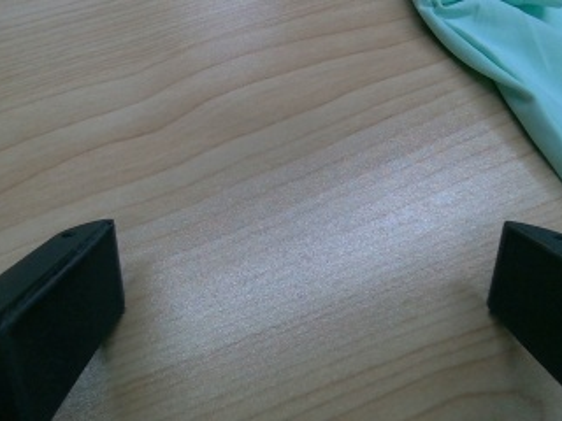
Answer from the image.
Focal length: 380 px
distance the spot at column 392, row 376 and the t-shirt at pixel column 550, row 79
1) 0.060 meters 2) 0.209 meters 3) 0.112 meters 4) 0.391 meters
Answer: 3)
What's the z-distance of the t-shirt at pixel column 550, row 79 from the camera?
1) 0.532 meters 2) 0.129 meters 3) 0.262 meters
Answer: 2)
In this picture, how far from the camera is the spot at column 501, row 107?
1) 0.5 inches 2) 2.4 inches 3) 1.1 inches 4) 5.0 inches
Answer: 4)
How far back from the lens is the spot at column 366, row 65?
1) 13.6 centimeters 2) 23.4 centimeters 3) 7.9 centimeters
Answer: 1)
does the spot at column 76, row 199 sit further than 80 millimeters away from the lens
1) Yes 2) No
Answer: 1)
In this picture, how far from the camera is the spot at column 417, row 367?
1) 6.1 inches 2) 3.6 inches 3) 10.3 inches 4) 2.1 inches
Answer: 2)
